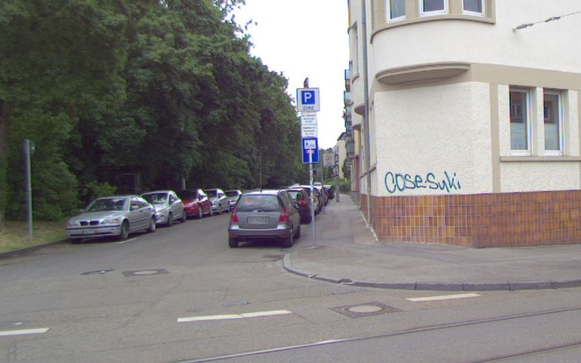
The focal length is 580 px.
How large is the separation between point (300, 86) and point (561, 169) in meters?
7.22

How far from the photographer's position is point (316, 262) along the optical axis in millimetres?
11960

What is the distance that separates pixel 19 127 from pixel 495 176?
18.7 m

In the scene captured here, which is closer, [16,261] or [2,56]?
[16,261]

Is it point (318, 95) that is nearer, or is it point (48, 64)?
point (318, 95)

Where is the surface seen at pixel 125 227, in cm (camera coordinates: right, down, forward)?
(-527, 145, 2043)

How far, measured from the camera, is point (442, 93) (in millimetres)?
13699

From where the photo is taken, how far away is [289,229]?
58.8ft

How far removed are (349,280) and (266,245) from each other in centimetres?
663

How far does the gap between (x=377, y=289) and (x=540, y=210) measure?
22.8 feet

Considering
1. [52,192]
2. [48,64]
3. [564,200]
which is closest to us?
[564,200]

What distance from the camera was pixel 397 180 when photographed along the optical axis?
14.6m

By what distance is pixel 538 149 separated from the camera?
556 inches

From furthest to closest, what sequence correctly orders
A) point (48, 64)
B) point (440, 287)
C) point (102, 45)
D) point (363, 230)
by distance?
point (102, 45) → point (48, 64) → point (363, 230) → point (440, 287)

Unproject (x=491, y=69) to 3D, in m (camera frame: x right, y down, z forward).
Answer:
(4.90, -2.65, 13.58)

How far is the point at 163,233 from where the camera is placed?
21.1m

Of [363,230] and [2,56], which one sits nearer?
[363,230]

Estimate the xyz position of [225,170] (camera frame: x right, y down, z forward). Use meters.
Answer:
(-5.92, -0.95, 58.17)

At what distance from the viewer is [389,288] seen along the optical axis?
9433mm

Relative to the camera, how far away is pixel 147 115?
30.7 m

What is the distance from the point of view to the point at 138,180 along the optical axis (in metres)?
35.7

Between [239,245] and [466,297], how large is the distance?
922 centimetres

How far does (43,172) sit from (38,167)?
4.74 feet
